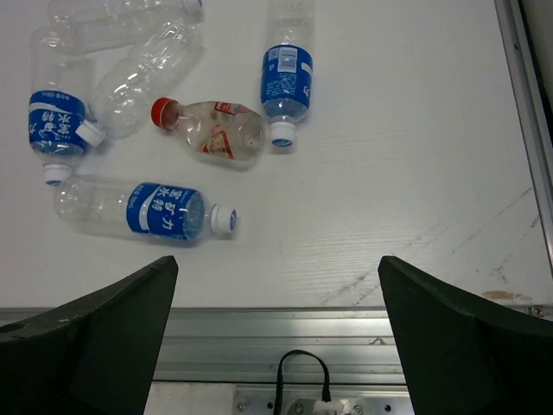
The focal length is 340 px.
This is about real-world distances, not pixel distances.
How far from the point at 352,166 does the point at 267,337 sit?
0.223m

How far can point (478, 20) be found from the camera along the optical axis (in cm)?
45.2

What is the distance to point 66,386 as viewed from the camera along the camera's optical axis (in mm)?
74

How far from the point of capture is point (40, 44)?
43.8 centimetres

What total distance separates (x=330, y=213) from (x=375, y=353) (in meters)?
0.159

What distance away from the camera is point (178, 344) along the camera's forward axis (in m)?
0.386

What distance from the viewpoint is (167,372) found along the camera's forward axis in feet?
1.246

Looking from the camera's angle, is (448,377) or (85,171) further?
(85,171)

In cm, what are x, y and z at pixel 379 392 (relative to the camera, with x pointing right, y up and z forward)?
(10.0, -18.5, 34.1)

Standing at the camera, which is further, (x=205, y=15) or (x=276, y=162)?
(x=205, y=15)

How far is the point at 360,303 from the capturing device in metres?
0.373

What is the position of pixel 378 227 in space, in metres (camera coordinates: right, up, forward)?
(0.113, -0.021, 0.393)

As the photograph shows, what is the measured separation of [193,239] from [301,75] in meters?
0.227

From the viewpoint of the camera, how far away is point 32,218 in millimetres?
453

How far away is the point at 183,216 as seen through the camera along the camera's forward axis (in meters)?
0.361

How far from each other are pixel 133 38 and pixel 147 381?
53.8 centimetres

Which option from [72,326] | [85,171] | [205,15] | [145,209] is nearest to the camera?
[72,326]

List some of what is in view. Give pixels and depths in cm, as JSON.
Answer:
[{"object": "aluminium rail", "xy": [328, 346], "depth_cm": 36.4}, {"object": "red-capped bottle", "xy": [212, 130], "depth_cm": 40.9}]
